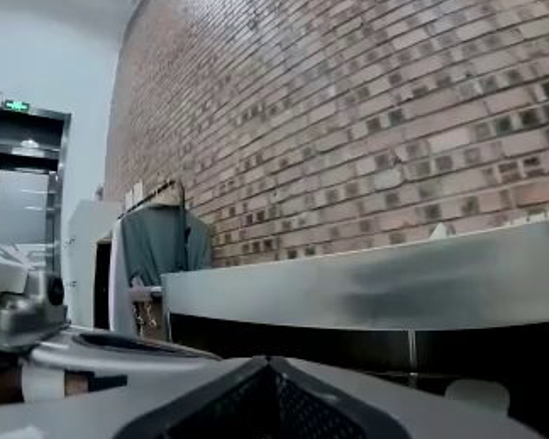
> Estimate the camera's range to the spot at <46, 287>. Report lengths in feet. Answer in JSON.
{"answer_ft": 0.4}
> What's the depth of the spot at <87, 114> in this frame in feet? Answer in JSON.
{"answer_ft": 9.6}
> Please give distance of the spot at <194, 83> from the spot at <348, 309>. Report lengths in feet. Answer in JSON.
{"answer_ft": 5.6}
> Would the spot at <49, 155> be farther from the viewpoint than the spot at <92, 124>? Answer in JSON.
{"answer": false}
